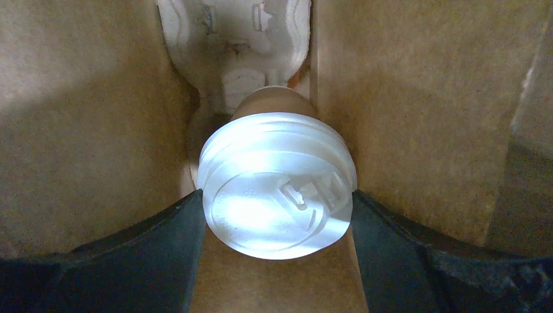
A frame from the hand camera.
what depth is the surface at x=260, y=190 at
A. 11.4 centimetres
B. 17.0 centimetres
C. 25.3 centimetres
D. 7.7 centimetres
A
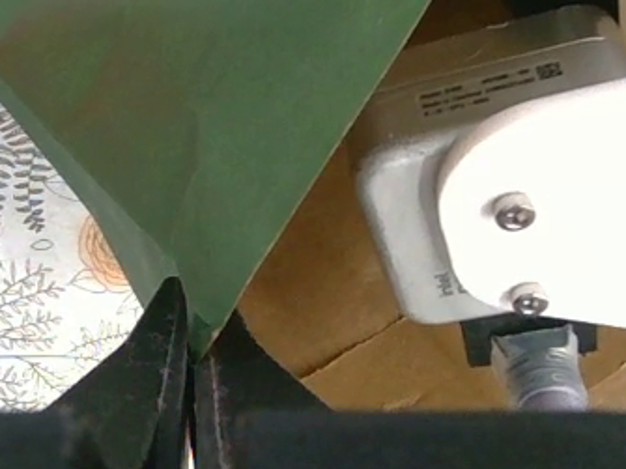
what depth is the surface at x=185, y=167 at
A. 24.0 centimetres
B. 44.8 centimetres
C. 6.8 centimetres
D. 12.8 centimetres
D
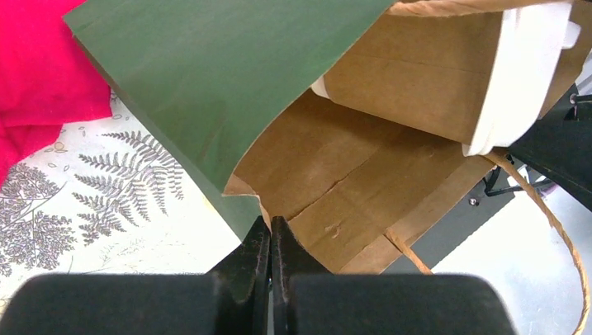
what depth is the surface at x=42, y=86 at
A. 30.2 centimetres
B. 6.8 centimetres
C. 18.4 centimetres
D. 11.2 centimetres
A
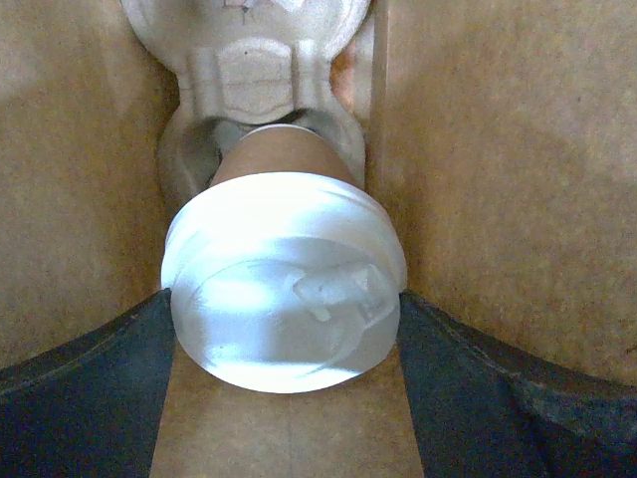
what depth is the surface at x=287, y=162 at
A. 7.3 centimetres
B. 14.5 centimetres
B
